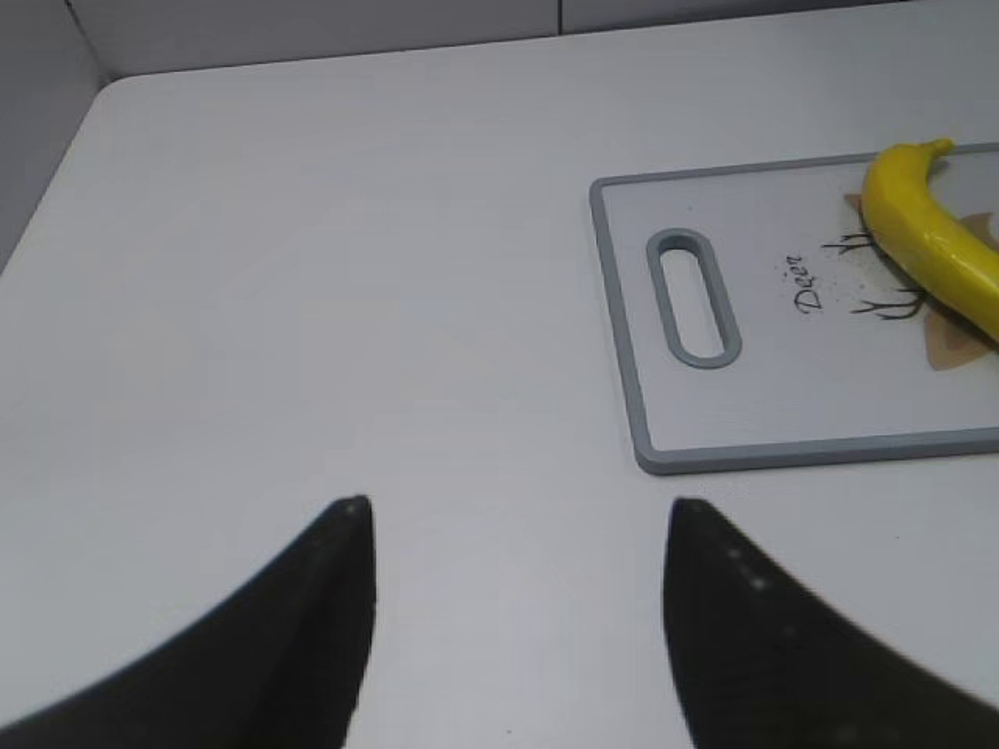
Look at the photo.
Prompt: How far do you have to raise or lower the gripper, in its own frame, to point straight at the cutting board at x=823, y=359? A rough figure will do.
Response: Down by 74 mm.

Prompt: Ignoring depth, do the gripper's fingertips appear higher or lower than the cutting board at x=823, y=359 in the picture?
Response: Lower.

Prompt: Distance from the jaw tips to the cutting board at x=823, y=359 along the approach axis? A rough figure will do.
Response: Approximately 280 mm.

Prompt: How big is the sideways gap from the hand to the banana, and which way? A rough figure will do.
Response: Right by 228 mm.

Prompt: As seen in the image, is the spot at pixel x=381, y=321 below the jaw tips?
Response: No.

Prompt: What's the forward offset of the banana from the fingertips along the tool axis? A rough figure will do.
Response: Approximately 295 mm.

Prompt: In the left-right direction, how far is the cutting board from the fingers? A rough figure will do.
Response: Right by 165 mm.

